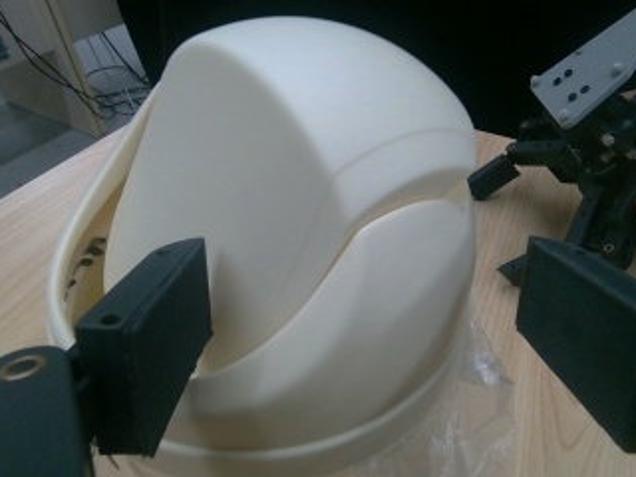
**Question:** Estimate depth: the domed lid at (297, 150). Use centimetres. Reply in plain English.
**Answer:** The camera is separated from the domed lid at (297, 150) by 9.3 cm.

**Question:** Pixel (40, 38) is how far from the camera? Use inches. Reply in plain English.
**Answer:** The range from the camera to pixel (40, 38) is 52.9 in.

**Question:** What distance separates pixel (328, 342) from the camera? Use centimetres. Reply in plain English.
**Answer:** Seen from the camera, pixel (328, 342) lies at a depth of 8.7 cm.

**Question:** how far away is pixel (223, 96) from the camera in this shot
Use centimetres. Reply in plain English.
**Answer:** Seen from the camera, pixel (223, 96) lies at a depth of 10.8 cm.

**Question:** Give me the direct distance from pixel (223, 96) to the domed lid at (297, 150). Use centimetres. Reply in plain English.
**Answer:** Pixel (223, 96) and the domed lid at (297, 150) are 3.0 cm apart.

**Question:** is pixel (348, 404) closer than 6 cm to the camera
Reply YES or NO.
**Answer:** NO.

